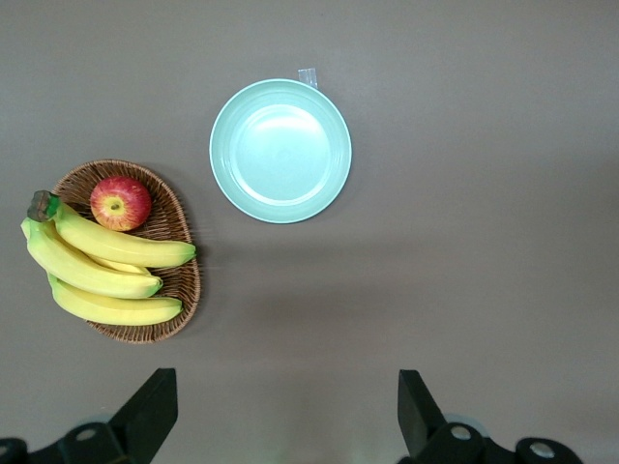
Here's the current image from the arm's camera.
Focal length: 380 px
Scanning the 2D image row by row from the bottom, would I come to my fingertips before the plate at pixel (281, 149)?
Yes.
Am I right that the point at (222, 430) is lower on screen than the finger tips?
Yes.
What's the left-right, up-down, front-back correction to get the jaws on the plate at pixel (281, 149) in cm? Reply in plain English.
Should be 3.4 cm to the left, 15.3 cm up and 38.7 cm forward.
